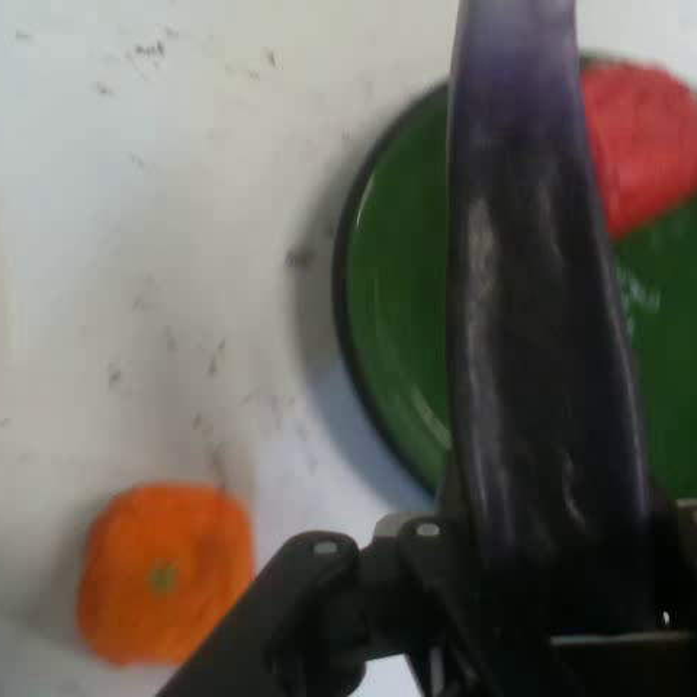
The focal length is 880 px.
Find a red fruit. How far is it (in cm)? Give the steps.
Position in the image: (645, 119)
Opposite edges: (636, 68), (665, 211)
Span in pixels = sqrt((665 - 636)^2 + (211 - 68)^2) = 146 px
Real span: about 5.6 cm
Distance from the camera = focal length * real span / span in pixels = 880 * 5.6 / 146 = 33.8 cm
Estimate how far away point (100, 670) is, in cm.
29.8
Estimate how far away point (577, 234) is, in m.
0.157
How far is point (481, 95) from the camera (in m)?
0.164
